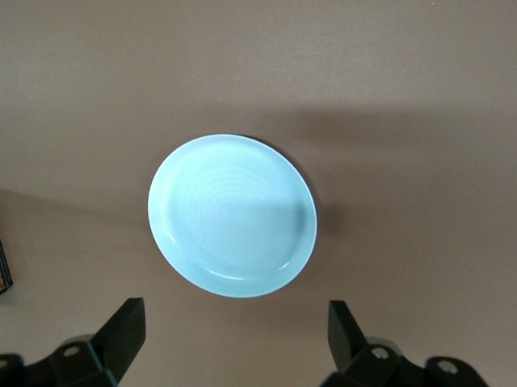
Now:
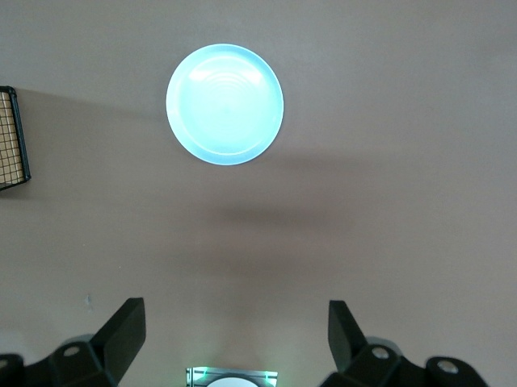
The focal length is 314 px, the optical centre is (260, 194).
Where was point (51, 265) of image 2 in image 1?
hidden
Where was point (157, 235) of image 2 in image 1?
[157, 360]
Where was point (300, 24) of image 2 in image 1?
[343, 96]
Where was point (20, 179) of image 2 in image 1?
[1, 287]
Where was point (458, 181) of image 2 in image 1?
out of view
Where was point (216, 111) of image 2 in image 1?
[219, 221]
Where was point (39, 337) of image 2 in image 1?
out of view
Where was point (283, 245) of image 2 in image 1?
out of view
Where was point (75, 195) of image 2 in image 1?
[61, 306]
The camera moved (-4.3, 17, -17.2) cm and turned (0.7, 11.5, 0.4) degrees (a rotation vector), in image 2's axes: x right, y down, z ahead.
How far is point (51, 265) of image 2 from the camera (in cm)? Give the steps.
In image 1: hidden, so can't triangulate
Estimated depth ≈ 59.7 cm
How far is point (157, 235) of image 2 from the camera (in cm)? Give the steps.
In image 1: (157, 360)
Lens distortion: small
Without the rotation = (157, 360) rotated by (-0.7, -11.5, -0.4) degrees = (81, 382)
Disparity in y = 382 − 235 = 147 px
Pixels from centre = 382 − 194 = 188 px
Depth = (focal length × move down − pixels from centre × move ahead) ÷ disparity = (314 × 17 − 188 × (-17.2)) ÷ 147 = (5338 − (-3233.6)) ÷ 147 = 8571.6 ÷ 147 = 58.3 cm
